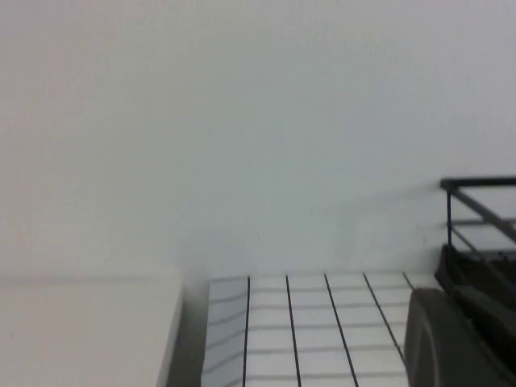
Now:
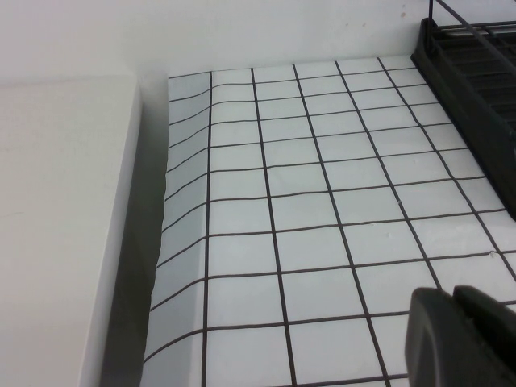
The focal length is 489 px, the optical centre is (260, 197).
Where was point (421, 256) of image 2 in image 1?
out of view
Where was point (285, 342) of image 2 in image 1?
out of view
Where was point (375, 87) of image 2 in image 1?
[401, 301]
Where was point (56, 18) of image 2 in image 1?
[122, 226]
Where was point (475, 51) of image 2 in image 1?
[494, 275]
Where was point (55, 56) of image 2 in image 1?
[114, 256]
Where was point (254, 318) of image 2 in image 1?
out of view
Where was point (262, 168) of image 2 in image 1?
[295, 376]
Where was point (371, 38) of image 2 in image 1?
[396, 256]
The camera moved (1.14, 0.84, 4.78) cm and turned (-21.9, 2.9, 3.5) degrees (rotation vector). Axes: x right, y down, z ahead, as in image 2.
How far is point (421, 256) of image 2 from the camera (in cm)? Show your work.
In image 1: out of view, so can't triangulate
Depth ≈ 34.8 cm
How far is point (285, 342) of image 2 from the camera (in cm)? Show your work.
In image 1: out of view, so can't triangulate
Depth ≈ 30.1 cm
